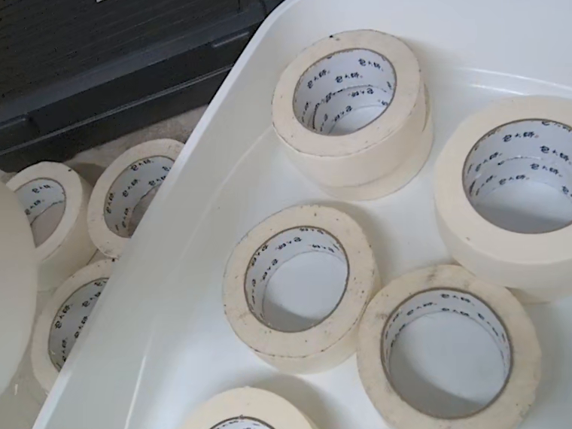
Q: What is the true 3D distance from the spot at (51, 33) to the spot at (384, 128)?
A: 382 millimetres
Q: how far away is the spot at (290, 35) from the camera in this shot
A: 445 millimetres
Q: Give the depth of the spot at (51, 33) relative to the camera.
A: 556 millimetres
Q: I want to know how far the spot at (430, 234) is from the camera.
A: 394 millimetres
